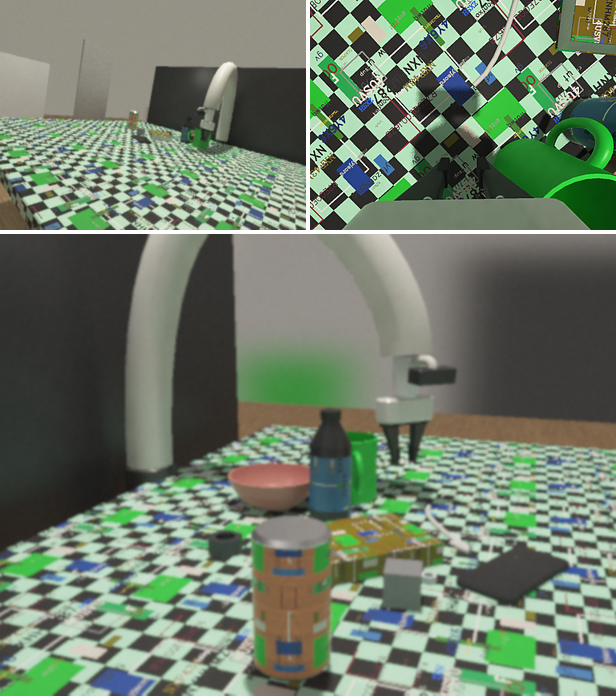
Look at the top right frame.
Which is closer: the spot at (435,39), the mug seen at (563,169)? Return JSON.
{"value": "mug seen at (563,169)"}
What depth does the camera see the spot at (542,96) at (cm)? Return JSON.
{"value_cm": 18}
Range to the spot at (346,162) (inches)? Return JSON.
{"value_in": 7}
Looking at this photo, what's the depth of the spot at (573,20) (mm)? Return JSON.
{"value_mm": 150}
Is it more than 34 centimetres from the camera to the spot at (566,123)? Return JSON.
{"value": false}
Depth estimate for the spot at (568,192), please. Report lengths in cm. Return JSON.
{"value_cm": 16}
